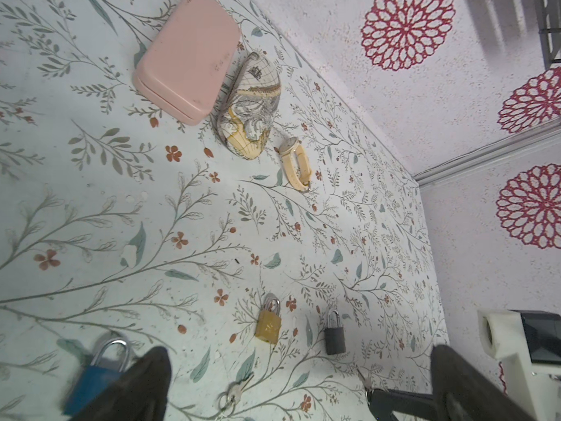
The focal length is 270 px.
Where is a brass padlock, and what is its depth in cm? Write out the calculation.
Location: (267, 329)
Opposite edges: (265, 341), (275, 297)
Apparent size = sqrt((275 - 265)^2 + (341 - 297)^2) = 45 px
Physical size: about 4.5 cm
Depth = focal length * physical size / apparent size = 270 * 4.5 / 45 = 27.0 cm
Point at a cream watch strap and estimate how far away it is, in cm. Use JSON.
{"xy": [292, 150], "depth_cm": 36.5}
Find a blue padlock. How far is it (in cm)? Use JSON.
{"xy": [97, 378], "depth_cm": 16.9}
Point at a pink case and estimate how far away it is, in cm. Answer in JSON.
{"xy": [186, 60], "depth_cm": 26.9}
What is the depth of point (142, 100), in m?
0.256
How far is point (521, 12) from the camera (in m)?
0.499
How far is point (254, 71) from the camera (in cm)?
33.6
